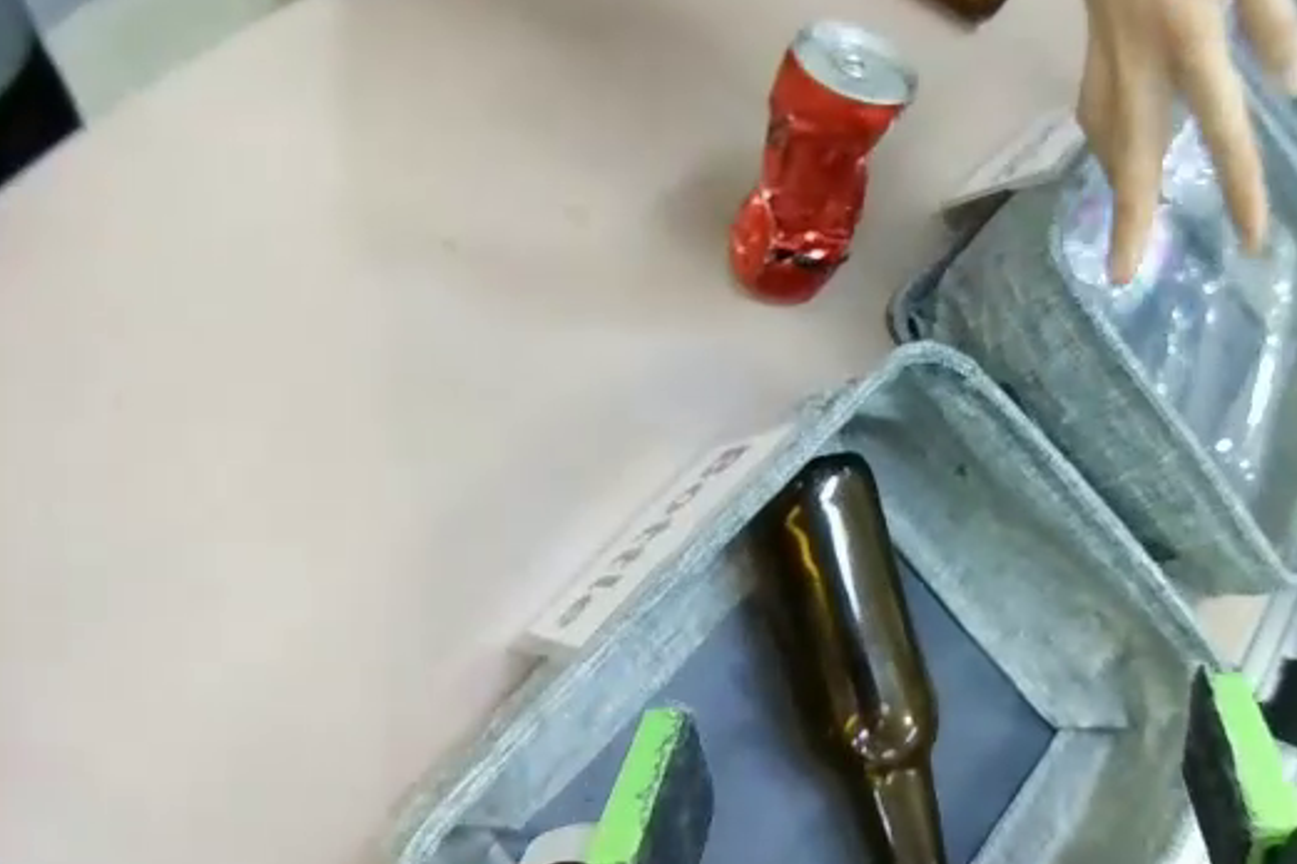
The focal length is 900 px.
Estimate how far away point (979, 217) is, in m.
0.472
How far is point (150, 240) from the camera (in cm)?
30.7
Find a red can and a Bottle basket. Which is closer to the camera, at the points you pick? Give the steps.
Red can: at (815, 165), depth ≈ 33.9 cm
Bottle basket: at (1009, 588), depth ≈ 40.3 cm
Depths: 33.9 < 40.3
Closer to the camera: red can
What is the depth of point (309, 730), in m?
0.290
